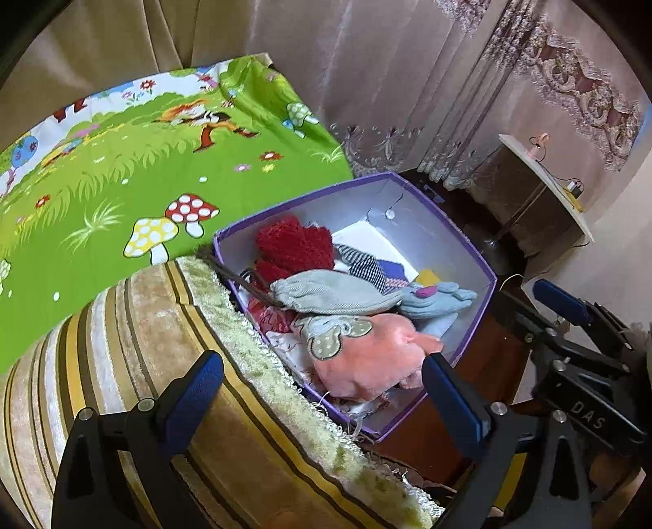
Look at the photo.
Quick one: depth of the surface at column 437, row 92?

33.6 inches

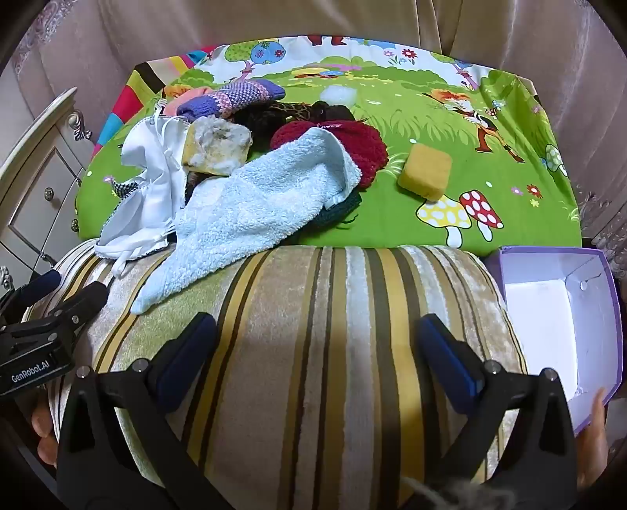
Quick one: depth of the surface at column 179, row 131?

7.7 inches

